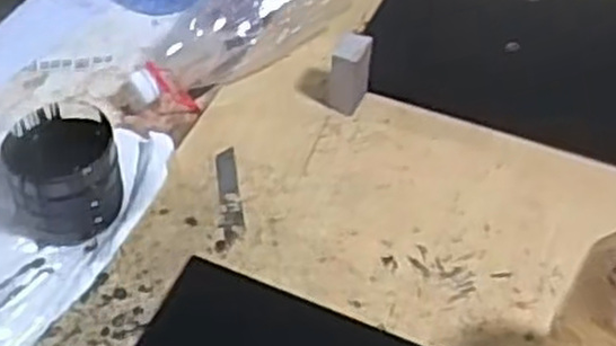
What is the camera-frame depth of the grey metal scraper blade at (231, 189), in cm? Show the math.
Edges: (225, 149), (233, 242)
Actual span across the view: about 7.9 cm
Apparent span = sqrt((233 - 225)^2 + (242 - 149)^2) = 93 px
Focal length: about 860 px
Distance = focal length * actual span / apparent span = 860 * 7.9 / 93 = 73.1 cm
